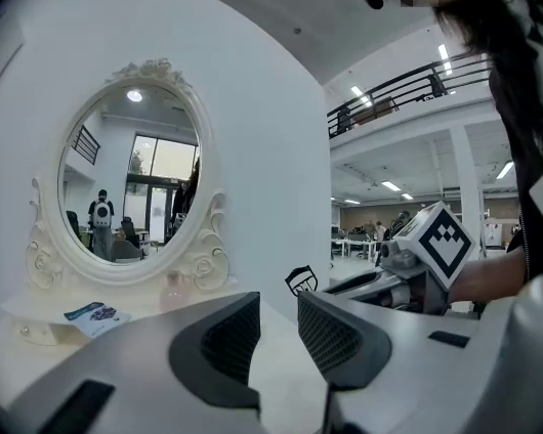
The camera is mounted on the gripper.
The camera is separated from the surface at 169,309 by 0.30 m.
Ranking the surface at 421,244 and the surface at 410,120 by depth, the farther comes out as the surface at 410,120.
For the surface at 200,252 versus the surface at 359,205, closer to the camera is the surface at 200,252.
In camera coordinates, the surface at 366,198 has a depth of 4.37 m.
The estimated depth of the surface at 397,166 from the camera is 2.96 m.
